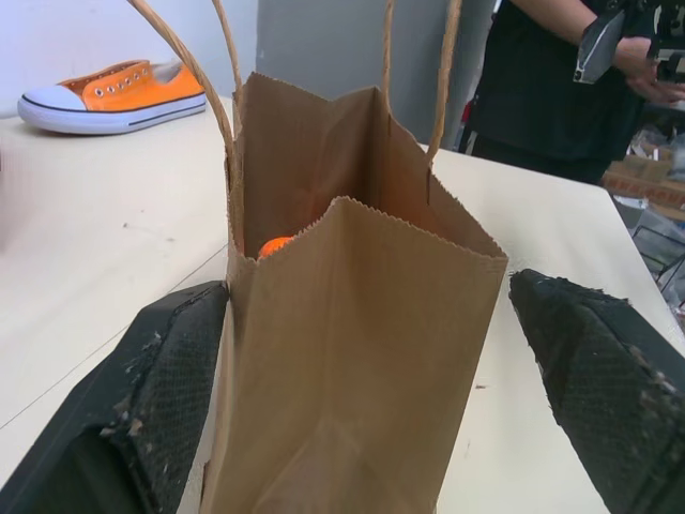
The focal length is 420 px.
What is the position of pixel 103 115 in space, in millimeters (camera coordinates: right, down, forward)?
(-295, -177, 510)

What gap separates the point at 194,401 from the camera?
3.01 inches

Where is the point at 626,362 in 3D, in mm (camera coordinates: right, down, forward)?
(43, 16, 64)

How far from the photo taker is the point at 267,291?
0.323ft

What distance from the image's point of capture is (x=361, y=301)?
122 millimetres

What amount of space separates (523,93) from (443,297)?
933mm

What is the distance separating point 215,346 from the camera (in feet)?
0.29

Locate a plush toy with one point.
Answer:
(274, 245)

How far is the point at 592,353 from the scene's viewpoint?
7.1 cm

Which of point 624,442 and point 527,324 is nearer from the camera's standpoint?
point 624,442

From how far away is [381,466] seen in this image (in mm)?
146

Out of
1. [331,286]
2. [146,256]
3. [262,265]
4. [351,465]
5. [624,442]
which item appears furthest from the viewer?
[146,256]

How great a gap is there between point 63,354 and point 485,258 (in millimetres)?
250

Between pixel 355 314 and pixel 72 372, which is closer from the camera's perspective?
pixel 355 314

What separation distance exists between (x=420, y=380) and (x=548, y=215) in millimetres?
460

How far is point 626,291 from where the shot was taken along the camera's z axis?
39.9 centimetres

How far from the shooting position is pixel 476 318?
4.42 inches

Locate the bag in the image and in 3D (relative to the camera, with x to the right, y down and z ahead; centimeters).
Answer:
[353, 352], at (0.3, 2.8, 13.0)

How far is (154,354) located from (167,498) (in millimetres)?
23

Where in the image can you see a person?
[557,75]
